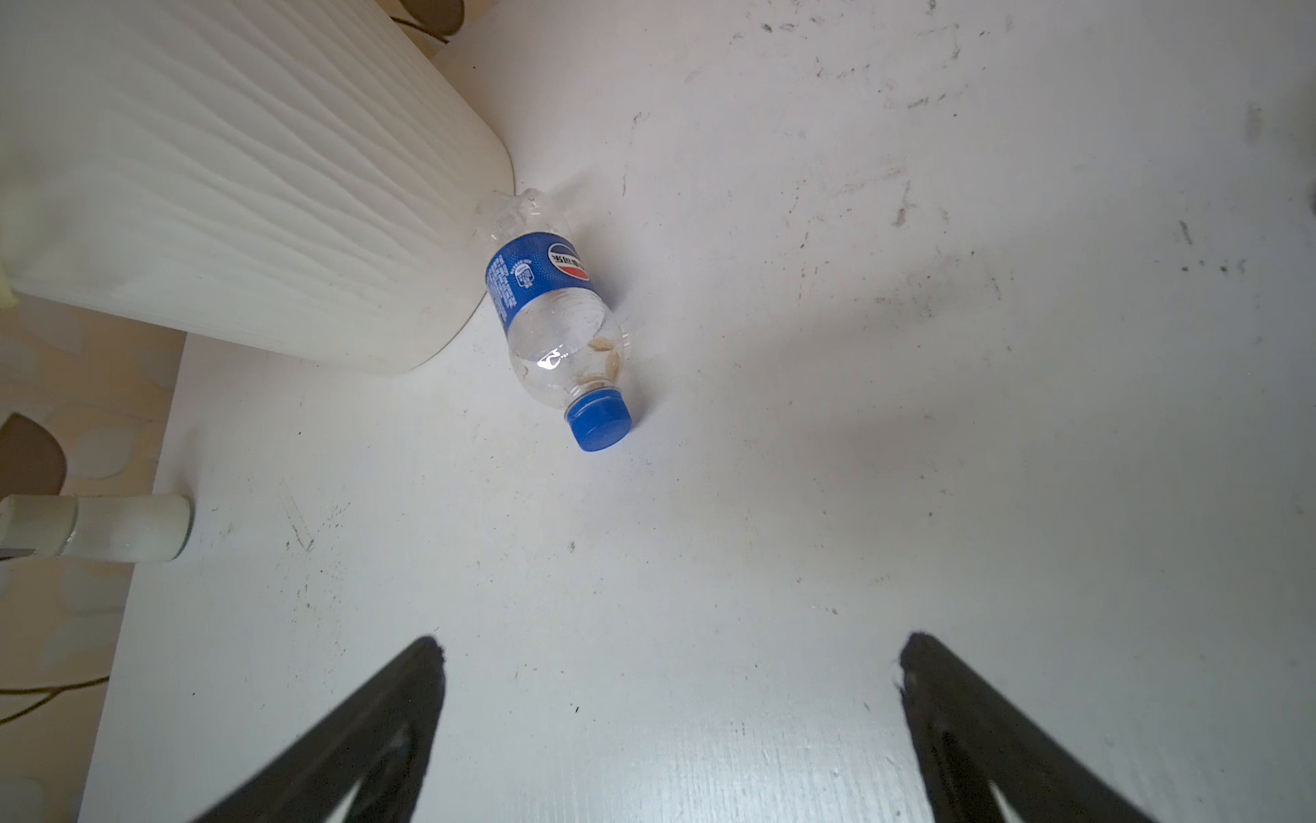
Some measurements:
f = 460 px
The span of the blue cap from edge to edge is 29 mm.
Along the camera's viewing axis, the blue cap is 232 mm out.
